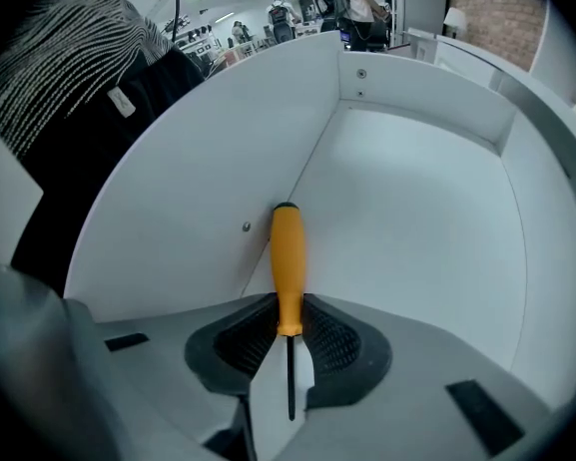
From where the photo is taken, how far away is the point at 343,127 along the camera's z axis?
171mm

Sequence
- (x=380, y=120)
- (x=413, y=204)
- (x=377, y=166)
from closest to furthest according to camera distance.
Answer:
1. (x=413, y=204)
2. (x=377, y=166)
3. (x=380, y=120)

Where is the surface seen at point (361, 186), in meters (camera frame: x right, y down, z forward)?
(0.074, -0.044, 0.136)

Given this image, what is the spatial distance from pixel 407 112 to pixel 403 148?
0.306 ft

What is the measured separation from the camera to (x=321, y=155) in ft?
0.534

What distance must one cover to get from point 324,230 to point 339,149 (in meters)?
0.104

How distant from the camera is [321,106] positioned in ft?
0.477

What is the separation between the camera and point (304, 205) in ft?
0.479

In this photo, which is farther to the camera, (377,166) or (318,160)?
(318,160)

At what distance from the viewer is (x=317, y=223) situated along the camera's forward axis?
136 millimetres

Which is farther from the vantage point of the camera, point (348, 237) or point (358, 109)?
point (358, 109)

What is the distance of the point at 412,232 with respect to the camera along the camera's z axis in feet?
0.357

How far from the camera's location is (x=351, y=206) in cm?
13.3

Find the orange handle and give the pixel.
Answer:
[288,260]

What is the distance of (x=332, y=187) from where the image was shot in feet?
0.475

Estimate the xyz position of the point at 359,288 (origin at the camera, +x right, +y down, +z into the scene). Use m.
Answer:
(0.056, 0.047, 0.108)

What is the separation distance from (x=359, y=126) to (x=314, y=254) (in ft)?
0.594

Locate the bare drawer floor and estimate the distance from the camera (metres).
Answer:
[414, 201], 0.117 metres

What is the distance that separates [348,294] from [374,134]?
190mm
